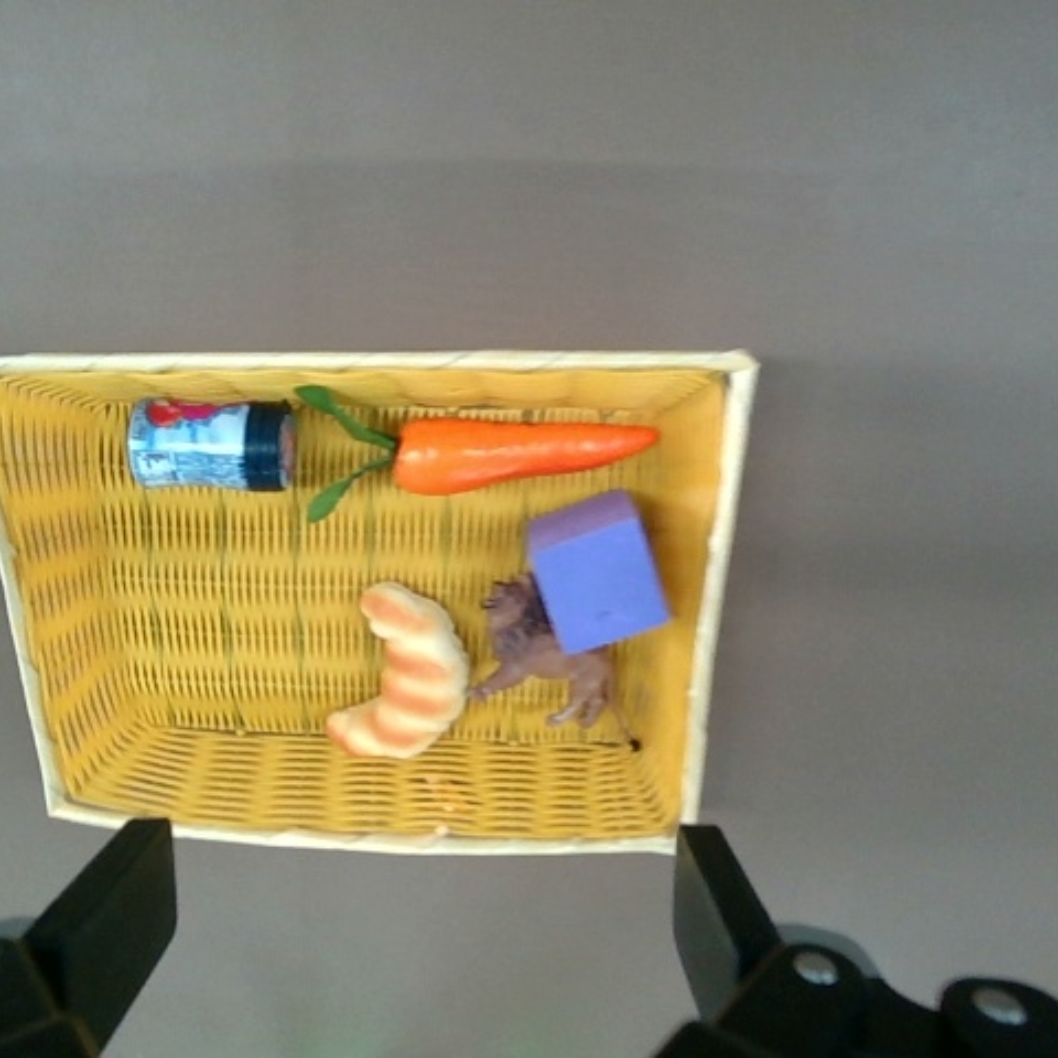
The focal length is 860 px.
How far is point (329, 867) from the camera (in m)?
0.592
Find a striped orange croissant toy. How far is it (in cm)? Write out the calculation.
Location: (419, 704)
Edge pixels: (383, 754), (427, 601)
Size in the image = √((427 - 383)² + (754 - 601)²) = 159 px
True size ≈ 9.9 cm
Distance = focal length · true size / size in the image = 860 · 9.9 / 159 = 53.5 cm
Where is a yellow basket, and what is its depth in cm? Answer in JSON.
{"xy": [188, 627], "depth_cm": 53.1}
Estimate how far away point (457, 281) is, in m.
0.461
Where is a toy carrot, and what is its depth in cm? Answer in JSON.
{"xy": [444, 457], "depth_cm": 45.4}
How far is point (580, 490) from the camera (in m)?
0.492
